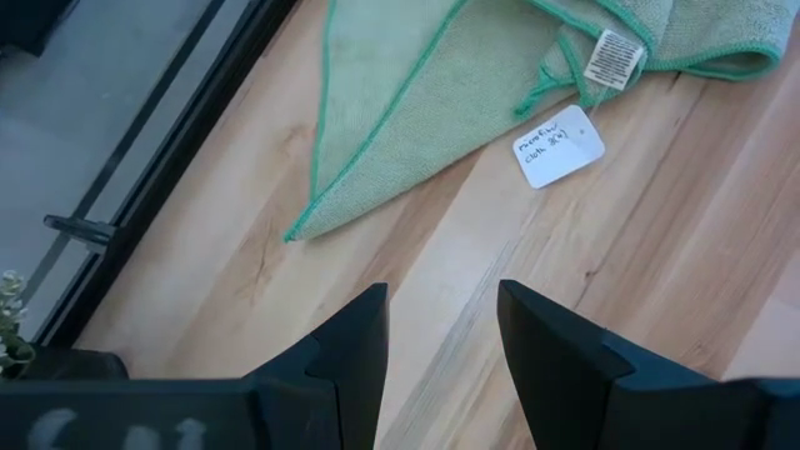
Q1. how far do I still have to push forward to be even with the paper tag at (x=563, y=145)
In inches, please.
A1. 6.5 inches

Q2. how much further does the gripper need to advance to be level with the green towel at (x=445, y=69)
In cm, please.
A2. 22.6 centimeters

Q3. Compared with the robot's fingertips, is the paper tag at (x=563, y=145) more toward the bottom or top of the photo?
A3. Top

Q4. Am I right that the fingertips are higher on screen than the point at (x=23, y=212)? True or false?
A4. False

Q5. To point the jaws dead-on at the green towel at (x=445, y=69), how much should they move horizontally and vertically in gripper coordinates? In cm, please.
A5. Right 2.0 centimeters, up 6.5 centimeters

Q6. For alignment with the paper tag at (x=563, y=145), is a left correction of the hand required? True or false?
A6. False

